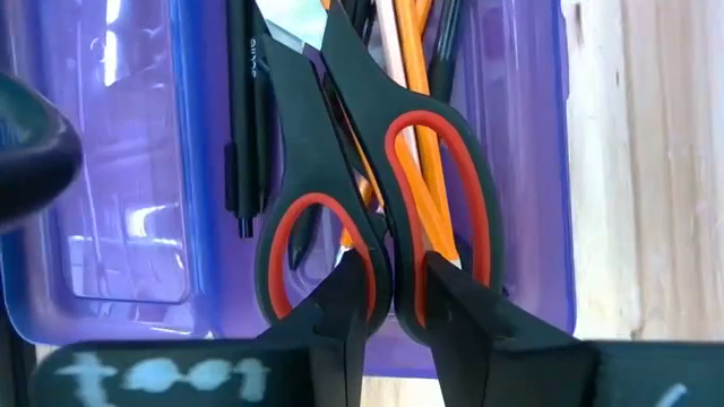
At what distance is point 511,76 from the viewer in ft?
0.50

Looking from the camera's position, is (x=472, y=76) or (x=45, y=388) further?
(x=472, y=76)

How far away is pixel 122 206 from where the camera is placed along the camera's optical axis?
7.78 inches

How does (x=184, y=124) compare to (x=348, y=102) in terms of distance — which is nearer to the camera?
(x=348, y=102)

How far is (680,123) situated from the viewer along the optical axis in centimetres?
14.2

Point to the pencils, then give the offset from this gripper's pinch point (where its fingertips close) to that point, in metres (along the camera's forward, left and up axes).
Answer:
(431,170), offset (0.020, -0.014, 0.032)

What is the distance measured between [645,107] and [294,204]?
0.470 feet

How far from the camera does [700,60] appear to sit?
14.0 cm

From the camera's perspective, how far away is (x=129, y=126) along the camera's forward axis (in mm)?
194

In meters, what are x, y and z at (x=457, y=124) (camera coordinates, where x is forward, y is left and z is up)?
(0.099, -0.025, 0.022)

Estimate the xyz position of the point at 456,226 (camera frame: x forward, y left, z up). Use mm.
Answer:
(136, -34, -7)

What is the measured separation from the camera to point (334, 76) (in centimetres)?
9.9

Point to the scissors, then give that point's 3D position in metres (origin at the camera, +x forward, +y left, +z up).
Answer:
(373,192), at (0.104, -0.003, 0.004)

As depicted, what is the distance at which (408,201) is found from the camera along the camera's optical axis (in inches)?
3.89

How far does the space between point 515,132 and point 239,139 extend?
0.395ft

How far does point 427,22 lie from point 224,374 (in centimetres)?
15.9

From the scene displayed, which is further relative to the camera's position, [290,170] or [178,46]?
[178,46]

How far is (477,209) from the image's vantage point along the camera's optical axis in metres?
0.10

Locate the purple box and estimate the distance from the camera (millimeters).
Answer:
(126, 204), 197 millimeters

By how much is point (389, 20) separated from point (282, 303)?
4.51 inches
